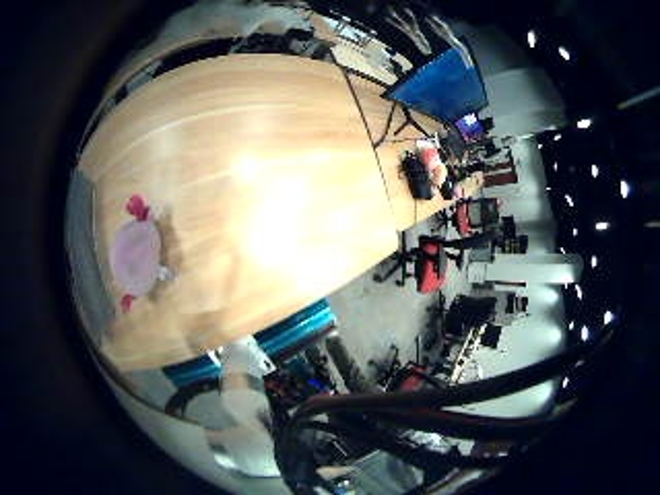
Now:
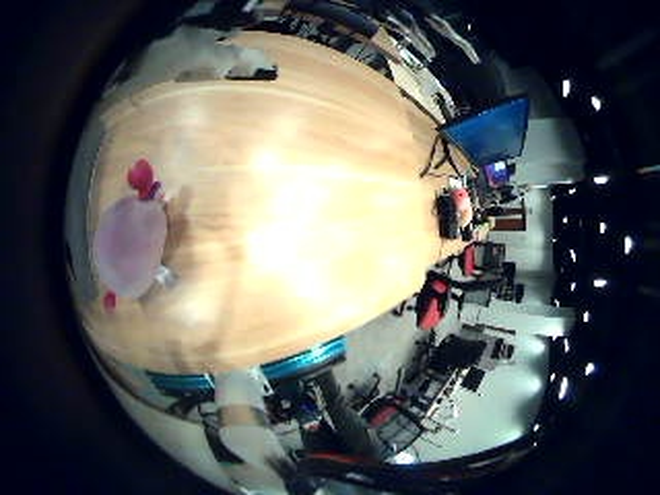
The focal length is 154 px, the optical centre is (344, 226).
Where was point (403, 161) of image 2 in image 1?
[350, 135]
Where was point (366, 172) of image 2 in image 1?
[310, 153]
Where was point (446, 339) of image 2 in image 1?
[456, 300]
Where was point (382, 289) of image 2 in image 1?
[349, 253]
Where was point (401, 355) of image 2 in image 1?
[414, 324]
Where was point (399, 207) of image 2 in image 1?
[351, 176]
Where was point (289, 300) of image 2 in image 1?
[261, 270]
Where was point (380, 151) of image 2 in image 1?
[323, 131]
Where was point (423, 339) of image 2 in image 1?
[434, 304]
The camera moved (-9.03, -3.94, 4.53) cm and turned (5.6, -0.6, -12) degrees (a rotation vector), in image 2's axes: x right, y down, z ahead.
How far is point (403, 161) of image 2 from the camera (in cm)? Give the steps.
Same point in image 1: (350, 135)
Lens distortion: too large to triangulate
Depth by eye ≈ 39.9 cm
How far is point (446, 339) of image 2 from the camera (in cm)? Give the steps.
Same point in image 1: (456, 300)
Lens distortion: too large to triangulate
Depth by eye ≈ 160.7 cm
